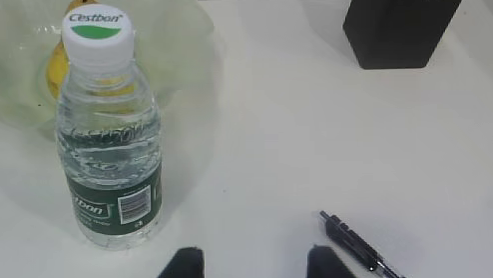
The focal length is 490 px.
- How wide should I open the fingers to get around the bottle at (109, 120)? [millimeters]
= 54
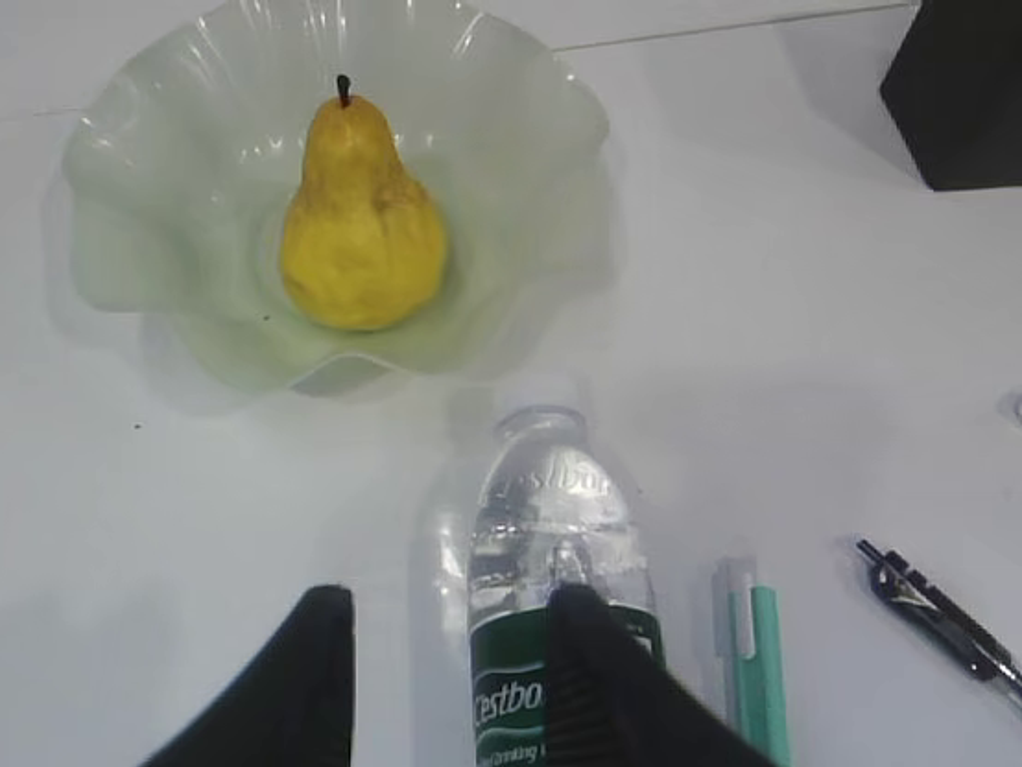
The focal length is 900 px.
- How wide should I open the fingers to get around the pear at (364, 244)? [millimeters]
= 57
